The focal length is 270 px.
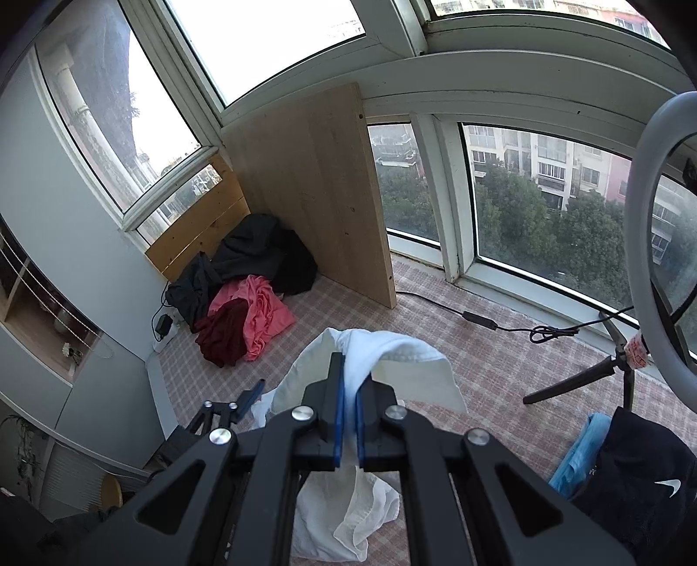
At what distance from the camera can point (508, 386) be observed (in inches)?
13.65

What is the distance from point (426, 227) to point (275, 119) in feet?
1.248

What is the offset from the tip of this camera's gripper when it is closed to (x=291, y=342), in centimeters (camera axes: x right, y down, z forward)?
(-12.7, 7.7, 43.7)

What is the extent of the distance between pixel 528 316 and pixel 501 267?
0.109 meters

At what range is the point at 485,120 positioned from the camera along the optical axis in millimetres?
242

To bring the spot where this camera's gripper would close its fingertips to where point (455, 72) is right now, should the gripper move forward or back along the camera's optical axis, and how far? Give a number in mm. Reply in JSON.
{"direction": "forward", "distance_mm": 66}

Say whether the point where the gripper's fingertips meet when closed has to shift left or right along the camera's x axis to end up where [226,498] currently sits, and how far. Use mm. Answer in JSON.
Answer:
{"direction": "left", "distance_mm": 35}

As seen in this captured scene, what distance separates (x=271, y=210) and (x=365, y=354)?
64.5 centimetres

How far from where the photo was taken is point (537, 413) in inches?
11.77

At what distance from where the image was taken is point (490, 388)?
35.8 centimetres

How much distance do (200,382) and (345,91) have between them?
0.704m

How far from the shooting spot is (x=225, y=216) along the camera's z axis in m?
0.776

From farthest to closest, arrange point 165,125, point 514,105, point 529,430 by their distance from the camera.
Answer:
1. point 165,125
2. point 529,430
3. point 514,105

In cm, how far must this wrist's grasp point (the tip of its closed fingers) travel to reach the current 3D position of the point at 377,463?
6.3

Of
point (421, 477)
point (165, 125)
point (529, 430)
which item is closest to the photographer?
point (421, 477)

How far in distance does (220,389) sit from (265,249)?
366 millimetres

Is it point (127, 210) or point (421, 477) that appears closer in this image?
point (421, 477)

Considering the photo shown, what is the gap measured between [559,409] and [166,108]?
48.60 inches

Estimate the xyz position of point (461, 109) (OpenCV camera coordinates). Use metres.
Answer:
(0.123, -0.200, 0.227)

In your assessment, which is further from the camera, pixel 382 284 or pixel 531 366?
pixel 382 284

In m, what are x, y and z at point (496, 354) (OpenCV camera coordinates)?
(0.244, 0.106, 0.388)

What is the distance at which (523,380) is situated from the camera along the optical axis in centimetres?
34.1

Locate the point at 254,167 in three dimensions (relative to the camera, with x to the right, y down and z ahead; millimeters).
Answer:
(-241, -310, 595)

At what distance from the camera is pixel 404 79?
0.239m

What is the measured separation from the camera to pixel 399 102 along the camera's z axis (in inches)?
10.71

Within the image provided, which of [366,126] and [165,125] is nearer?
[366,126]

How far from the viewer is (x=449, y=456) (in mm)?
65
